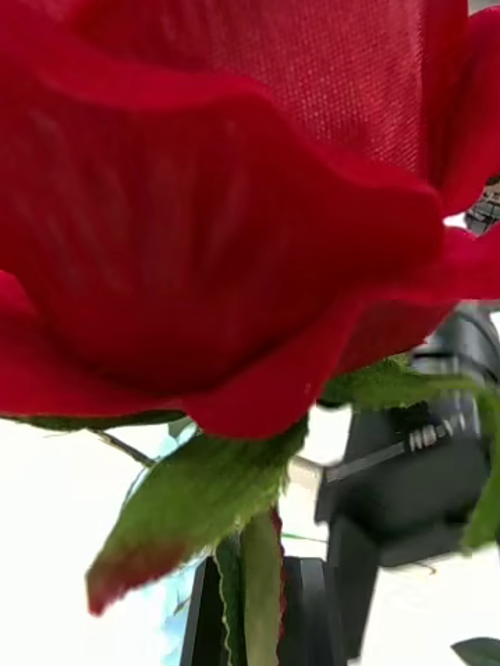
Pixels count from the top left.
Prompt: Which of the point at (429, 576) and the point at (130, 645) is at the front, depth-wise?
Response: The point at (130, 645).

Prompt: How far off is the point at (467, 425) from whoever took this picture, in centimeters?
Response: About 24.1 centimeters.

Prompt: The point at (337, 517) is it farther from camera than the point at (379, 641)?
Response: No.

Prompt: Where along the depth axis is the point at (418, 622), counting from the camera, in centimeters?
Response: About 46.2 centimeters.

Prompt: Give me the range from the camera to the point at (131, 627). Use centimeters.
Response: About 41.7 centimeters.

